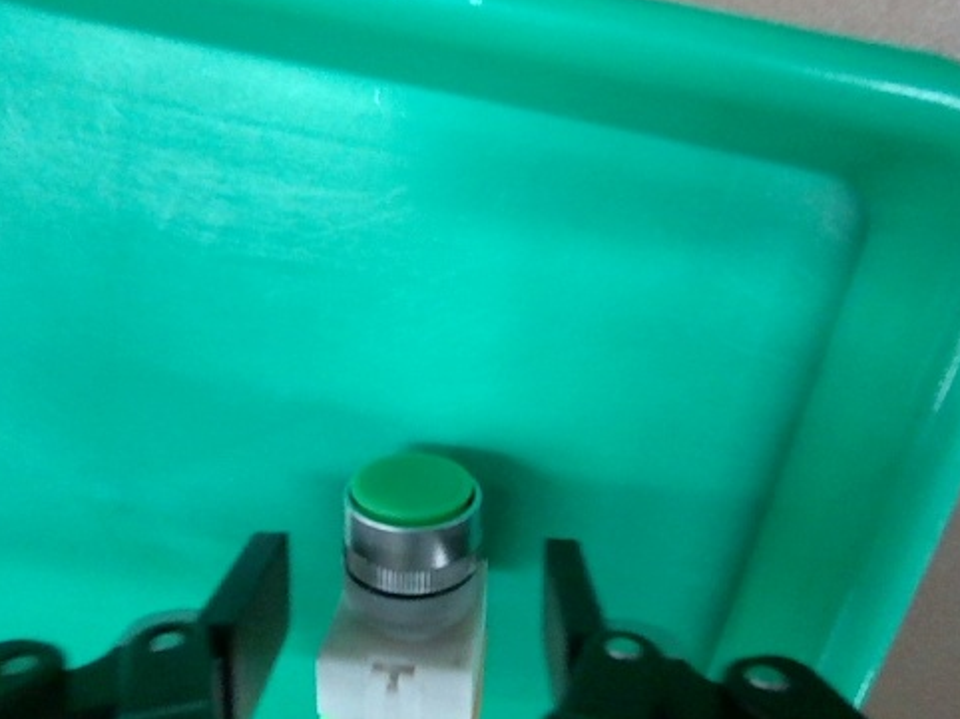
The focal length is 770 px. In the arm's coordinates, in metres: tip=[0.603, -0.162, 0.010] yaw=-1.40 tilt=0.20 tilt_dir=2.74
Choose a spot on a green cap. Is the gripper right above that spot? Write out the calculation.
Green cap: at (409, 514)
Going straight down, the gripper lands at: (414, 607)
Error right in the image ≈ 0.003 m
Error up in the image ≈ 0.030 m
Image right, in the arm's axes = (cos(yaw), sin(yaw)) = (cos(-1.40), sin(-1.40)) = (0.170, -0.985)
Image up, in the arm's axes = (-sin(yaw), cos(yaw)) = (0.985, 0.170)
Move = error right × image right + error up × image up = 0.003 × (0.170, -0.985) + 0.030 × (0.985, 0.170) = (0.030, 0.002) m
Target = tip + move = (0.603, -0.162) + (0.030, 0.002) = (0.633, -0.160) m
Distance to move = √(0.030² + 0.002²) = 0.030 m
Lined up (within 0.02 m)? 0.030 ≥ 0.02, so no
